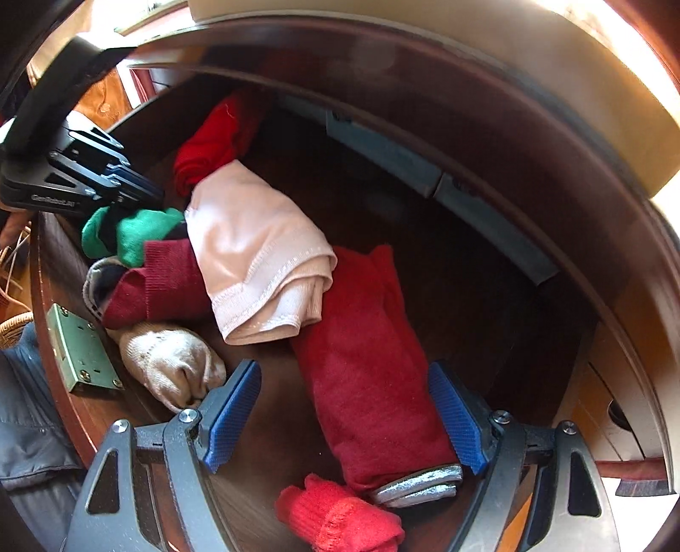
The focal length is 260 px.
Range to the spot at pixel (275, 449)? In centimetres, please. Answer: 19.9 centimetres.
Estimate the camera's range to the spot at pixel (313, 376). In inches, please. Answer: 7.4 inches.
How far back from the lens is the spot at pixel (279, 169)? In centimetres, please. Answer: 31.5 centimetres.
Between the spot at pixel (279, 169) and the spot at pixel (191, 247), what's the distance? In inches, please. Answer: 7.2 inches.
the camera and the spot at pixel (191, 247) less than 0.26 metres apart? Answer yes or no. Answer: Yes.
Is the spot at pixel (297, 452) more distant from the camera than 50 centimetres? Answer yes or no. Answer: No.
